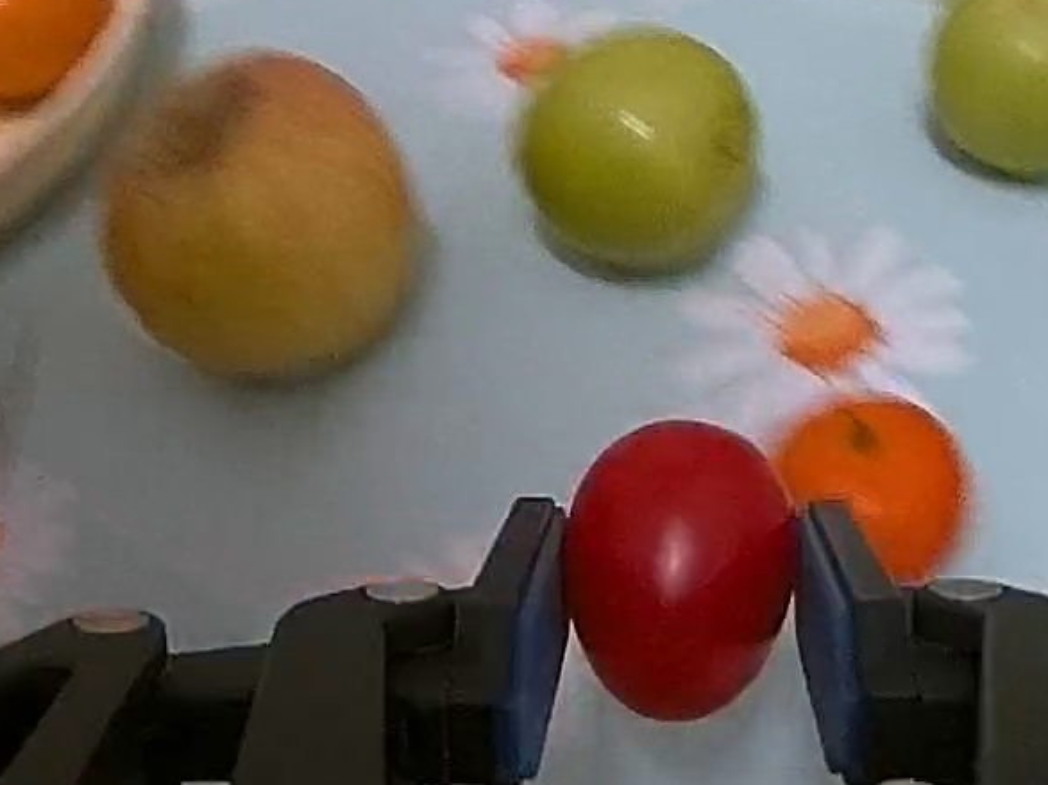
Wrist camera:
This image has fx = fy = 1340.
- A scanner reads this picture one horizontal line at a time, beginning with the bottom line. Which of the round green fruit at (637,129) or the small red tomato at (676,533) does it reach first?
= the small red tomato
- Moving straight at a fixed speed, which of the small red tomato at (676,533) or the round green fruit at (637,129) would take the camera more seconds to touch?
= the round green fruit
